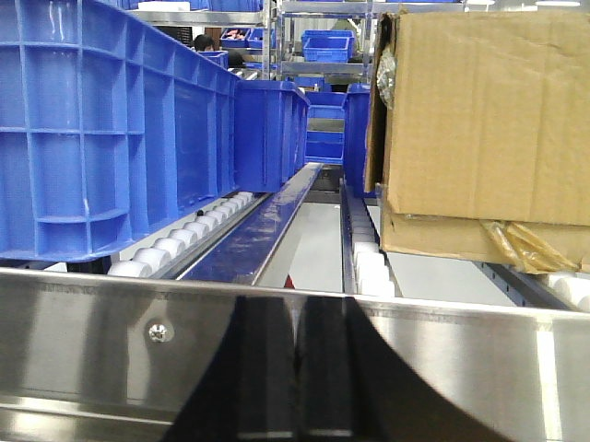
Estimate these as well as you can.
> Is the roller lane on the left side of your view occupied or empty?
Occupied
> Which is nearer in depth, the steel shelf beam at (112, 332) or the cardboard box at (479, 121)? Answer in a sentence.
That would be the steel shelf beam.
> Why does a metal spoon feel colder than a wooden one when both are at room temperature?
Metal conducts heat away from your hand faster than wood does.
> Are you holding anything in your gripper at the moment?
No, I don't appear to be holding anything.
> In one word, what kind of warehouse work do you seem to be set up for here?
Picking
